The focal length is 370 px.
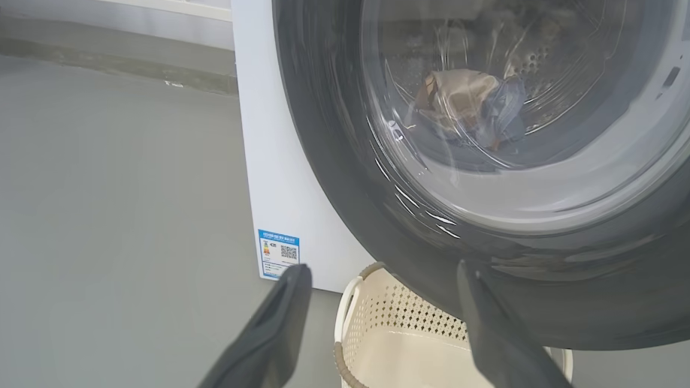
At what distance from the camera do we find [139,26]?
118.2 centimetres

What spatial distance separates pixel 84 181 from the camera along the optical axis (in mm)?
801

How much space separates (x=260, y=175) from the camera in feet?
1.67

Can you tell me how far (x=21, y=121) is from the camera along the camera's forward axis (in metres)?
0.93

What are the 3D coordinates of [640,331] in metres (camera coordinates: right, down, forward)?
(0.222, 0.104, 0.241)

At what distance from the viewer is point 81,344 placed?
0.54 meters

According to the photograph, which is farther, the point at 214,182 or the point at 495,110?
the point at 214,182

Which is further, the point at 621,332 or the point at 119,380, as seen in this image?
the point at 119,380

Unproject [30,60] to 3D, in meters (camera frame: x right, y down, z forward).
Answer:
(-0.915, -0.391, 1.165)

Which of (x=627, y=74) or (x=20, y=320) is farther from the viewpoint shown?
(x=20, y=320)

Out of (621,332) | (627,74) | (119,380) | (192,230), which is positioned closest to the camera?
(621,332)

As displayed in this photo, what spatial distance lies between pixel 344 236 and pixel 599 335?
1.138 feet

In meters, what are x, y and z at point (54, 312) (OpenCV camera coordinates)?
(-0.427, 0.176, 0.578)

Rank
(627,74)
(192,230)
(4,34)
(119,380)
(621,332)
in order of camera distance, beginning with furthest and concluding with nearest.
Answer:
1. (4,34)
2. (192,230)
3. (119,380)
4. (627,74)
5. (621,332)

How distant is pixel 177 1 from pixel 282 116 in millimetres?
784

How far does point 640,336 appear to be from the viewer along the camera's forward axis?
9.47 inches

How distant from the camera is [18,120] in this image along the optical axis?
0.93 meters

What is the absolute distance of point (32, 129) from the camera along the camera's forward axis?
91.2 centimetres

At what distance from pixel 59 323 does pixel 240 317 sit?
250mm

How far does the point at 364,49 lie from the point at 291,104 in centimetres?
9.9

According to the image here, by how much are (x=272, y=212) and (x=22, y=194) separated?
0.56m

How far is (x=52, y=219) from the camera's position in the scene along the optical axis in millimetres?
723

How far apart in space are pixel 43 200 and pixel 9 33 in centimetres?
77.3
